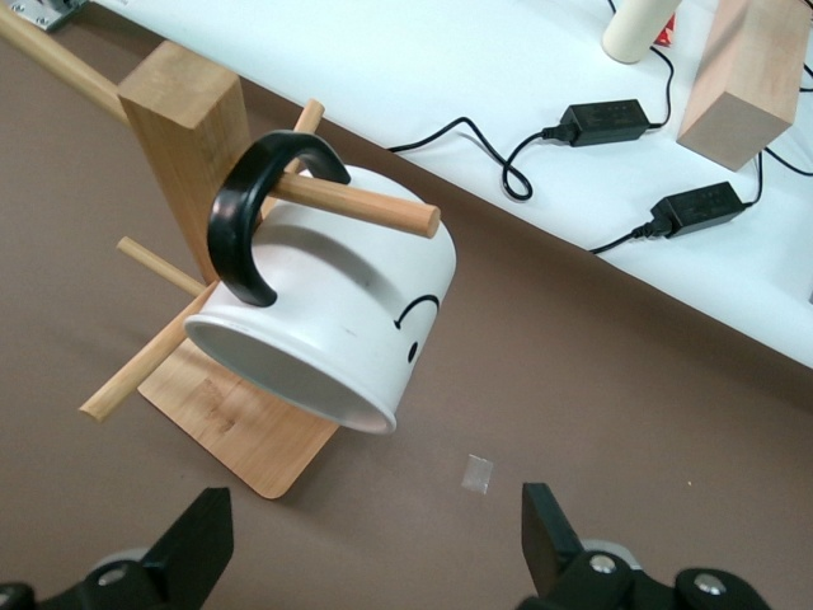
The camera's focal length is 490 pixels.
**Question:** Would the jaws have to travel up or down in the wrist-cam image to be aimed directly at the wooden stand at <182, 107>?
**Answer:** up

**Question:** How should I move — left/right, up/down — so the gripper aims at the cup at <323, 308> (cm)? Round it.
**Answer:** left 2, up 6

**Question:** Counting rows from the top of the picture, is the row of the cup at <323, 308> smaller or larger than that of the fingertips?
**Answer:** Smaller

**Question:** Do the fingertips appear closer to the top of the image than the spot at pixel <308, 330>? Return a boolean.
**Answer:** False

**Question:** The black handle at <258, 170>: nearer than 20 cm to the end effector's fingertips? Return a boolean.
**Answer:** True

